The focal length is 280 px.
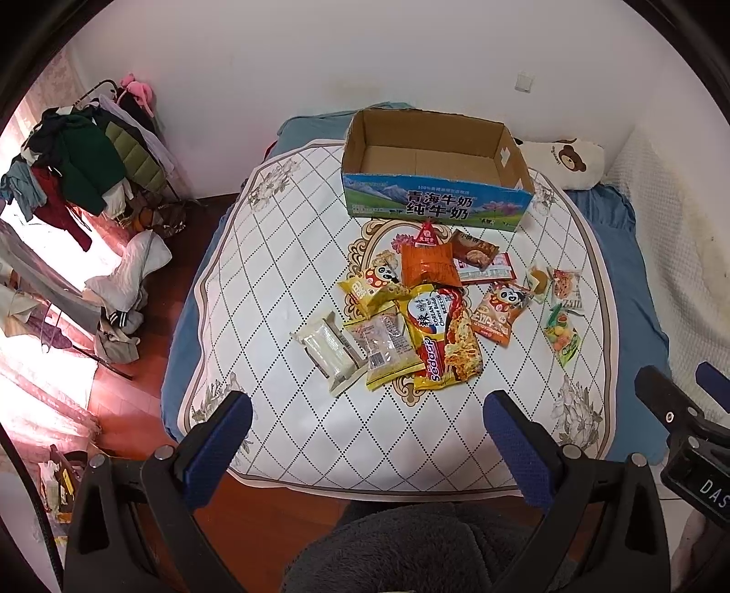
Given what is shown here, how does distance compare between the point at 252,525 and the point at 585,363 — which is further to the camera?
the point at 252,525

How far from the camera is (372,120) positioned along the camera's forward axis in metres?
0.462

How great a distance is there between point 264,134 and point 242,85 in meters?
0.337

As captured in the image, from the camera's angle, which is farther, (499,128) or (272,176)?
(272,176)

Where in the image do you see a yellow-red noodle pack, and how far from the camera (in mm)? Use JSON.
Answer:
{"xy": [445, 337], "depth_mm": 351}

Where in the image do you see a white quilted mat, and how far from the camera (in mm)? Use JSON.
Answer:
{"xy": [273, 273], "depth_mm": 399}

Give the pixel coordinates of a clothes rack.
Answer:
(91, 154)

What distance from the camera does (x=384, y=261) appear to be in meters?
0.395

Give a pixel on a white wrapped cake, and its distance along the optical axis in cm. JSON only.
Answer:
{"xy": [327, 350], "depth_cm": 35.0}

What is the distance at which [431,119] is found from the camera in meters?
0.436

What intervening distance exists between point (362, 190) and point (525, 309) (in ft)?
0.936

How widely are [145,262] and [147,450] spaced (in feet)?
3.661

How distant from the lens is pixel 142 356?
1262 millimetres

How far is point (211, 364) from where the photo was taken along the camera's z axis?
37.1 centimetres

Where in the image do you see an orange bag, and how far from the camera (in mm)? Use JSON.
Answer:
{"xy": [429, 269], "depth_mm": 380}

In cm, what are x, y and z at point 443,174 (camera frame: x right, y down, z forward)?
(14.0, -24.7, 46.1)

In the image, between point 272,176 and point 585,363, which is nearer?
point 585,363

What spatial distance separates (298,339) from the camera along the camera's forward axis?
0.357m

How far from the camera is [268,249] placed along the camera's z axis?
0.422 metres

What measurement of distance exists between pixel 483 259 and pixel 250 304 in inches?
13.71

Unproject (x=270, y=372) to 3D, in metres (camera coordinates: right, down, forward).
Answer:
(-0.126, 0.083, 0.347)

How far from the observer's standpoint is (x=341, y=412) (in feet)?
1.077
